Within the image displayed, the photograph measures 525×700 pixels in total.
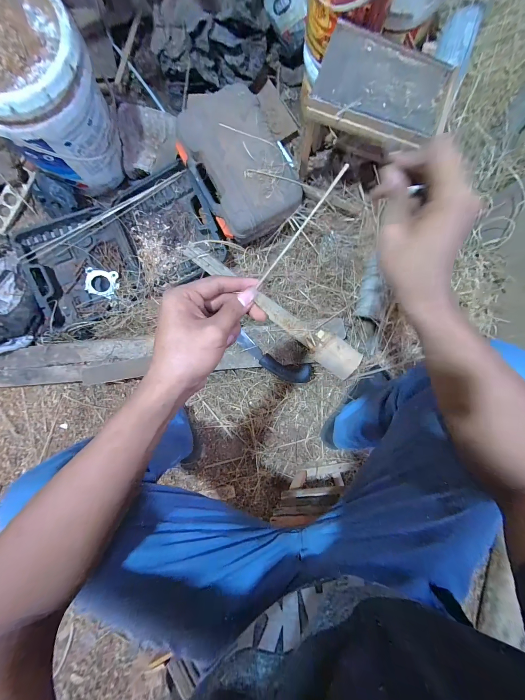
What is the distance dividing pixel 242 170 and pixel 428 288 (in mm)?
614

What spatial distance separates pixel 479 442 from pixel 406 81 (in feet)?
2.26

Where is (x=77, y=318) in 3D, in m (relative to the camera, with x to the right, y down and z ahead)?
(-0.559, -0.094, 0.771)

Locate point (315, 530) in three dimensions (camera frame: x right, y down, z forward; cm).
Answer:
(8.7, 29.6, 41.7)

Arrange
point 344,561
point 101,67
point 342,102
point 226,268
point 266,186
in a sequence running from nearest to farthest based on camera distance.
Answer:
point 344,561 < point 342,102 < point 266,186 < point 226,268 < point 101,67

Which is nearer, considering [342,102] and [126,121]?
[342,102]

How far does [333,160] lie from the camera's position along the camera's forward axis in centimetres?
76.9

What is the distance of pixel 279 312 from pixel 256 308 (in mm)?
465

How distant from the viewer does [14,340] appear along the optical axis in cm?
75.4

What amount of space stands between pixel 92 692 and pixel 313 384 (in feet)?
3.56

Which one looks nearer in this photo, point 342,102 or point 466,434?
point 466,434

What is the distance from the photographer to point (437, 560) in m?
0.34

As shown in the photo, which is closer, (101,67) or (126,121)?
(126,121)

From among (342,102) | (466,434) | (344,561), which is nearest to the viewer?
(466,434)

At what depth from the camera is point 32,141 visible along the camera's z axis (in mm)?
591

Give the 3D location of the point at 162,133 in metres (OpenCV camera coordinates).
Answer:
(-0.302, -0.655, 0.775)

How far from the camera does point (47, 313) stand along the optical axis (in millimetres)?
751

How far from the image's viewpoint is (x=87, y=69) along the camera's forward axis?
563 mm

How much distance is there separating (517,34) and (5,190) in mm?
1497

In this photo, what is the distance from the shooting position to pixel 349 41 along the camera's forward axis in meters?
0.52

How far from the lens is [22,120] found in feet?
1.74

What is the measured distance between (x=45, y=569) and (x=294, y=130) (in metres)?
1.06

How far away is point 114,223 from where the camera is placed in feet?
2.58
